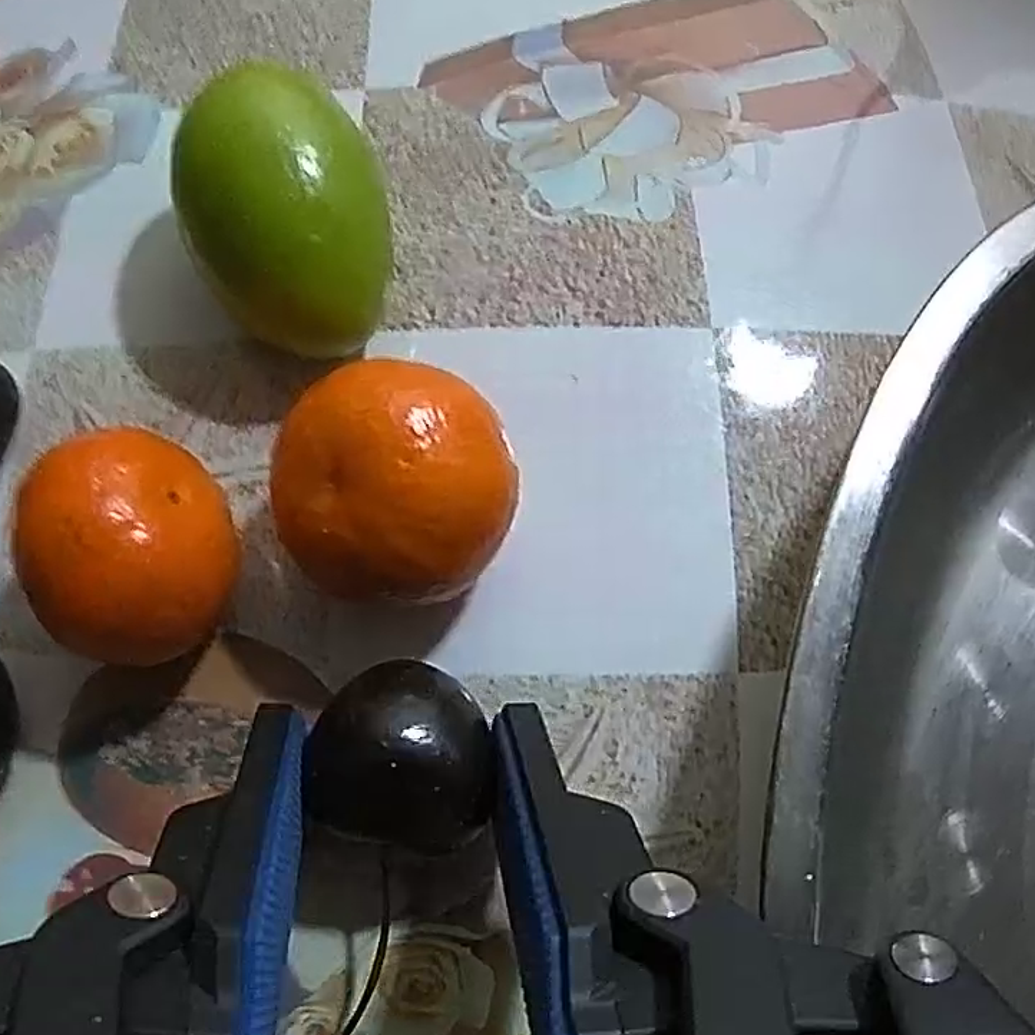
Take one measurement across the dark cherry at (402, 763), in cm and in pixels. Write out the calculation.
Actual size ≈ 2.6 cm
Opposite edges: (380, 844), (429, 666)
Size in the image = √((429 - 380)² + (844 - 666)²) = 185 px
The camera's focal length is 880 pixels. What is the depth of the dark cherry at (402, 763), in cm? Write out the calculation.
Distance = focal length · actual size / size in the image = 880 · 2.6 / 185 = 12.4 cm
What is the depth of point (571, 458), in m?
0.147
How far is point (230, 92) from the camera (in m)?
0.139
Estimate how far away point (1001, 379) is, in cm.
12.0
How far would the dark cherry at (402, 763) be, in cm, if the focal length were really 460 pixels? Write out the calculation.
Distance = focal length · actual size / size in the image = 460 · 2.6 / 185 = 6.5 cm
